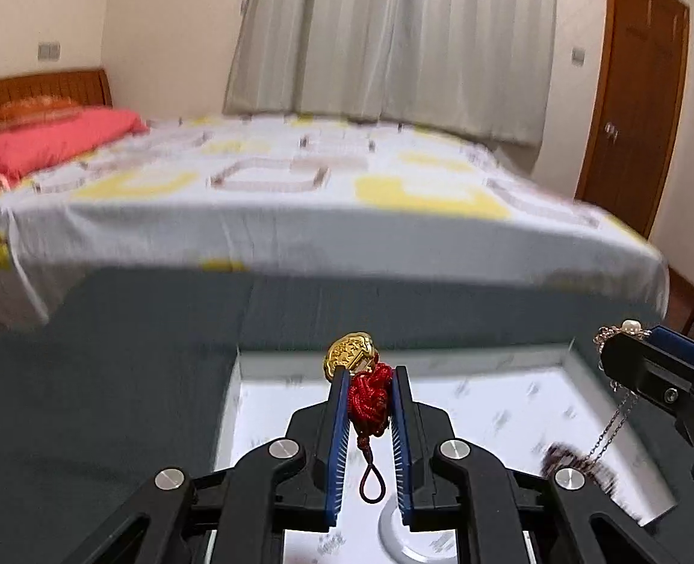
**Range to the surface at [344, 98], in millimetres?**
Close to 1652 mm.

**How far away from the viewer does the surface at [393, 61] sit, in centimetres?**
158.6 cm or so.

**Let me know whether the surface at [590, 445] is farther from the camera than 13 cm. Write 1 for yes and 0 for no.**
1

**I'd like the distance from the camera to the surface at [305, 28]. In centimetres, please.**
Depth: 148.5 cm.

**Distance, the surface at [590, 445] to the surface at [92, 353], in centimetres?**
They're about 48.0 cm apart.

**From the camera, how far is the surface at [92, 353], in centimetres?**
It's roughly 31.0 cm from the lens.

